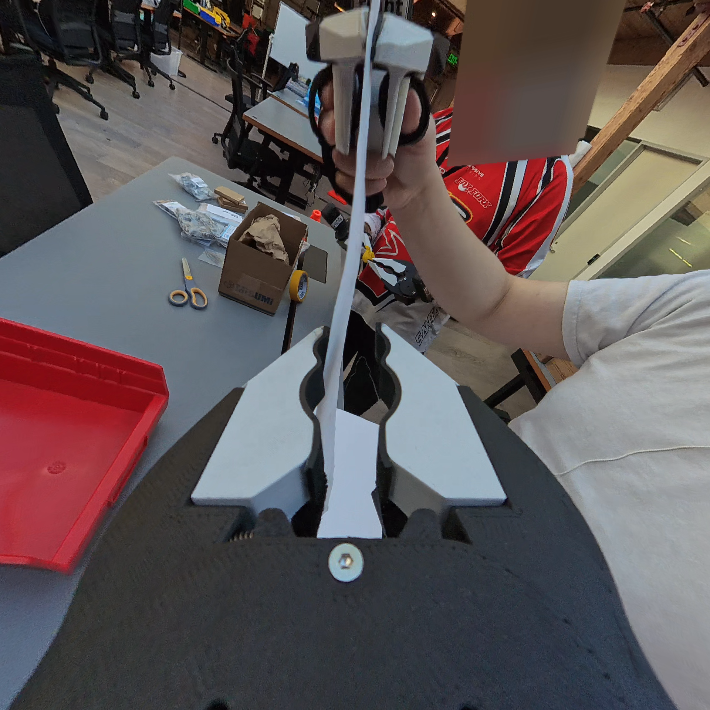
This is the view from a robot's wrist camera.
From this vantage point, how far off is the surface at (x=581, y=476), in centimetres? 29.2 centimetres
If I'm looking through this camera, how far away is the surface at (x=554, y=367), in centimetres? 168.3 centimetres
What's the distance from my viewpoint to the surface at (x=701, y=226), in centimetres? 314.5 centimetres
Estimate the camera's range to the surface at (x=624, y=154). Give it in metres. 4.078 metres
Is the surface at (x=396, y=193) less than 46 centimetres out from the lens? yes
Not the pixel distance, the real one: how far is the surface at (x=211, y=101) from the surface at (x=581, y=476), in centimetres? 637.3 centimetres
